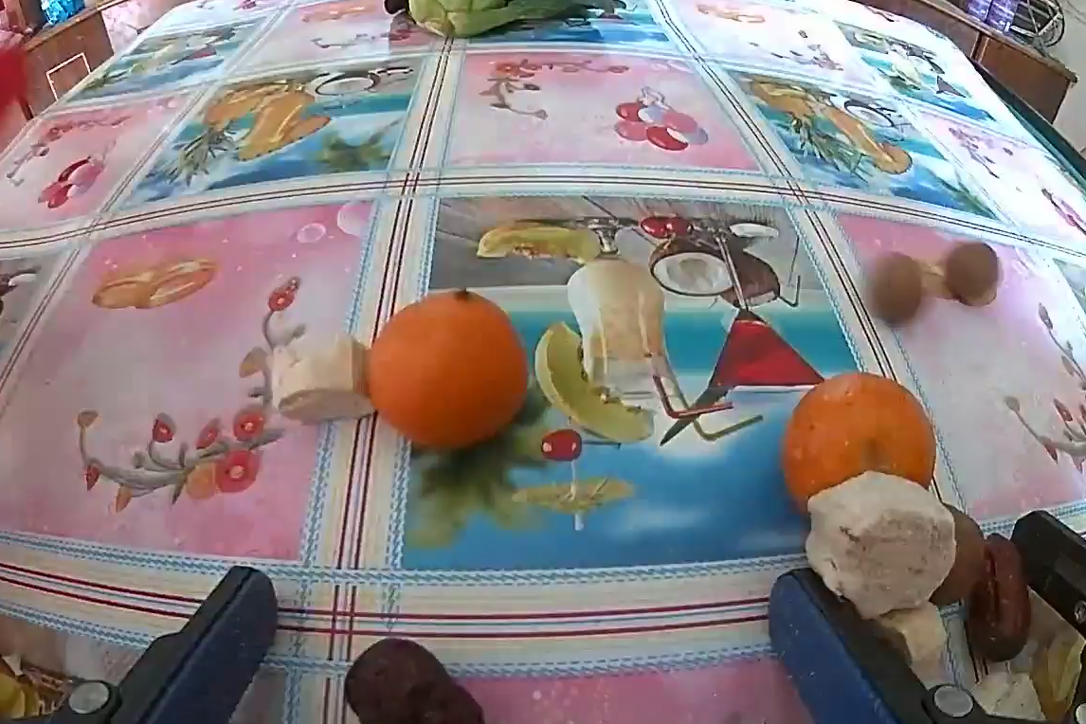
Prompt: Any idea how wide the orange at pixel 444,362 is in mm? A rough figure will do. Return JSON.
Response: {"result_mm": 32}

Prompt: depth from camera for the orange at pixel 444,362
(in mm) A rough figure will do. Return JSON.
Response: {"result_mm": 109}

